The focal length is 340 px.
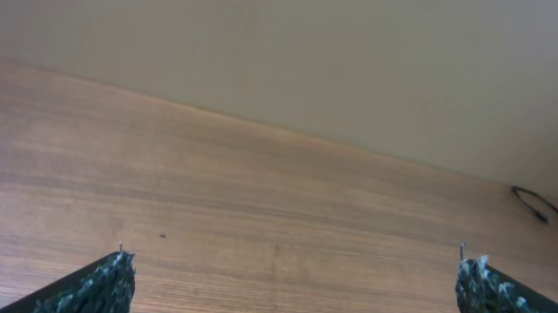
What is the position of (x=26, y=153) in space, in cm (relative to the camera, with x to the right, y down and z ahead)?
(-28.8, -0.4, 40.7)

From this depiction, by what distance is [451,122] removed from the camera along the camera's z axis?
2.111 ft

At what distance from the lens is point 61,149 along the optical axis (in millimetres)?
430

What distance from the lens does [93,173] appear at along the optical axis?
0.41 m

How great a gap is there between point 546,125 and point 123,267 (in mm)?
813

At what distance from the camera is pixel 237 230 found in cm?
40.0

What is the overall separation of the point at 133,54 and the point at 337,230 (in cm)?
42.1

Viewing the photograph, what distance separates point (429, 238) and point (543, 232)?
300 millimetres

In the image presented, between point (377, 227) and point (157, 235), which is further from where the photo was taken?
point (377, 227)

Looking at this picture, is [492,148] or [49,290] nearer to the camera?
[49,290]

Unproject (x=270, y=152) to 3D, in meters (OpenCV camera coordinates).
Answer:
(-0.013, -0.007, 0.559)

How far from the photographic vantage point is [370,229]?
47.0cm

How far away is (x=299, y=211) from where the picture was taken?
0.46 meters

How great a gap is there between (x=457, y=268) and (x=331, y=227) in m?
0.18

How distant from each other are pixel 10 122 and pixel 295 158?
38.4cm

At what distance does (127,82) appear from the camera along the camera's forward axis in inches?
23.12

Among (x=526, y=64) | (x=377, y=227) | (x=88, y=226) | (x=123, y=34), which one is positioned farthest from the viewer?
(x=526, y=64)

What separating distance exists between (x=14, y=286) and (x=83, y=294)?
0.28m

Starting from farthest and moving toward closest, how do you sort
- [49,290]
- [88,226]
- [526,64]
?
[526,64] → [88,226] → [49,290]

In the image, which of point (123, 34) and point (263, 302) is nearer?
point (263, 302)

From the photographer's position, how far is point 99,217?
362 mm

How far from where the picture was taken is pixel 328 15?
1.746 feet

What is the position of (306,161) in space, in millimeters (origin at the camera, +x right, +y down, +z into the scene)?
(46, 9, 567)
